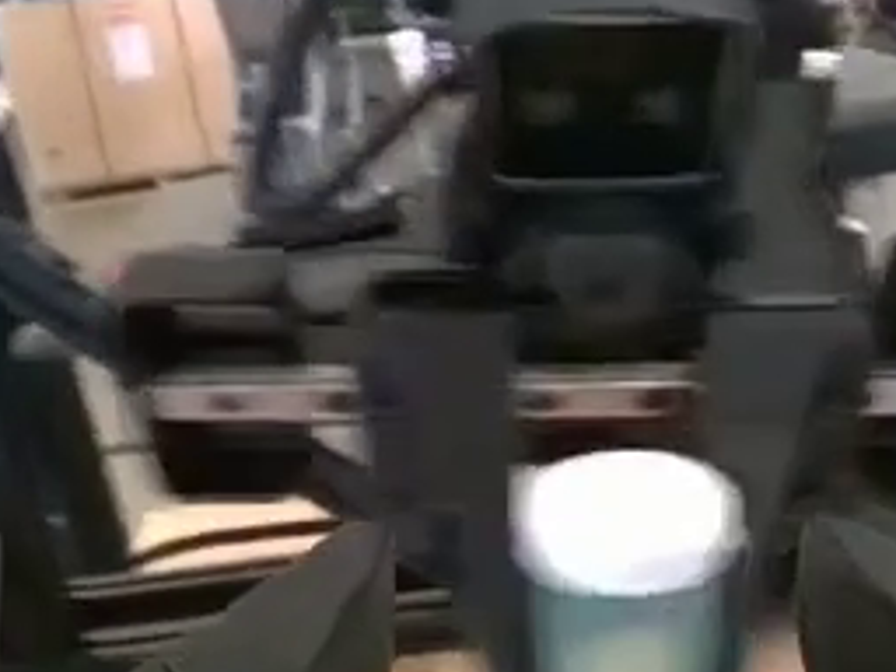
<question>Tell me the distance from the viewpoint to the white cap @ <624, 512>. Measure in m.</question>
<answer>Close to 0.149 metres.</answer>
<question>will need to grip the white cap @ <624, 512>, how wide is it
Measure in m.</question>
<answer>Something like 0.030 metres.</answer>
